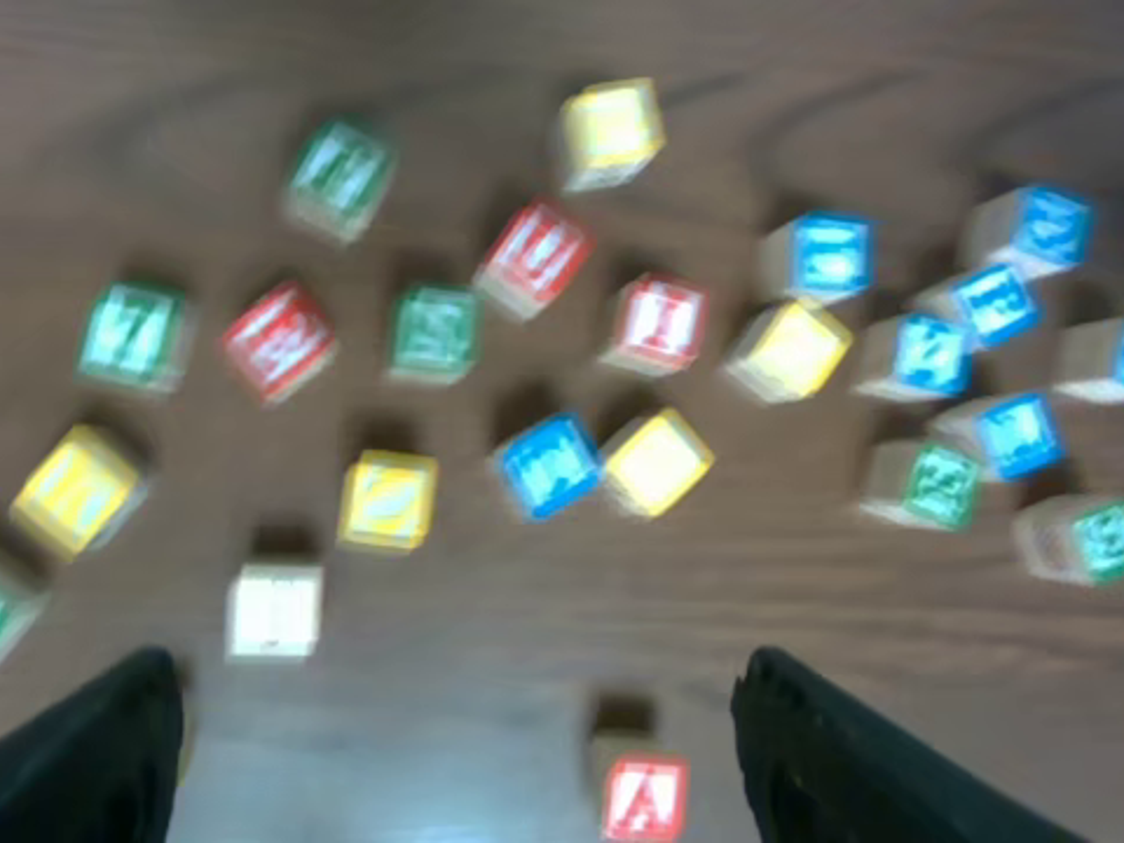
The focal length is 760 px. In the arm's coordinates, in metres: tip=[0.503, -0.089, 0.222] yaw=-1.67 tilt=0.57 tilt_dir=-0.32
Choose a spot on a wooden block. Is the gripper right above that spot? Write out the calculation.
Wooden block: at (1026, 232)
Spot straight below the gripper: (374, 555)
Offset right in the image ≈ 0.279 m
Offset up in the image ≈ 0.141 m
Image right, in the arm's axes = (cos(yaw), sin(yaw)) = (cos(-1.67), sin(-1.67)) = (-0.099, -0.995)
Image up, in the arm's axes = (-sin(yaw), cos(yaw)) = (0.995, -0.099)
Move = offset right * image right + offset up * image up = 0.279 * (-0.099, -0.995) + 0.141 * (0.995, -0.099) = (0.113, -0.292) m
New position = tip + move = (0.503, -0.089) + (0.113, -0.292) = (0.616, -0.381) m
Distance to move = sqrt(0.113^2 + (-0.292)^2) = 0.313 m
Lined up (within 0.02 m)? 0.313 >= 0.02, so no
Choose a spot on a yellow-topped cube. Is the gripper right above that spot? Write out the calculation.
Yellow-topped cube: at (659, 460)
Spot straight below the gripper: (374, 555)
Offset right in the image ≈ 0.112 m
Offset up in the image ≈ 0.040 m
Image right, in the arm's axes = (cos(yaw), sin(yaw)) = (cos(-1.67), sin(-1.67)) = (-0.099, -0.995)
Image up, in the arm's axes = (-sin(yaw), cos(yaw)) = (0.995, -0.099)
Move = offset right * image right + offset up * image up = 0.112 * (-0.099, -0.995) + 0.040 * (0.995, -0.099) = (0.029, -0.115) m
New position = tip + move = (0.503, -0.089) + (0.029, -0.115) = (0.532, -0.204) m
Distance to move = sqrt(0.029^2 + (-0.115)^2) = 0.119 m
Lined up (within 0.02 m)? 0.119 >= 0.02, so no
